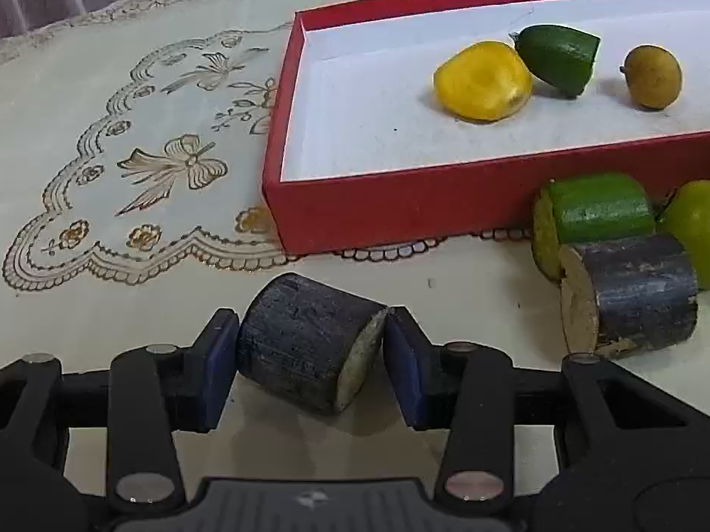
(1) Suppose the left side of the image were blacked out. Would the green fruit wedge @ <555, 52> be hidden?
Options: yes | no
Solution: no
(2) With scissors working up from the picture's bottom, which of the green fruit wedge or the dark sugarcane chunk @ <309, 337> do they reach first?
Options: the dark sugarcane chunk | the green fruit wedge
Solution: the dark sugarcane chunk
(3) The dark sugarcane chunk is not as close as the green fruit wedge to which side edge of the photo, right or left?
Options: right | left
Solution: right
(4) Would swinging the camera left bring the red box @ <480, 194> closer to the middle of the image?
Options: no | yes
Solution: no
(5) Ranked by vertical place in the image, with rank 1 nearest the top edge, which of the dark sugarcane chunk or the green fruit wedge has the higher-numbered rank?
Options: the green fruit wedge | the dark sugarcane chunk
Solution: the dark sugarcane chunk
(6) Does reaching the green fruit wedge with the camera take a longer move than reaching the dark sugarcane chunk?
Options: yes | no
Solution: yes
